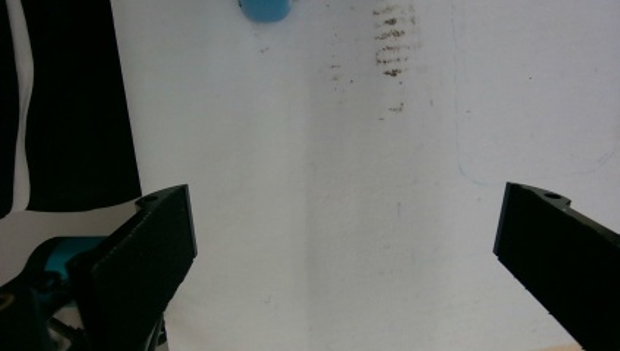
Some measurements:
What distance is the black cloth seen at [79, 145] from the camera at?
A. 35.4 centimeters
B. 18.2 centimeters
A.
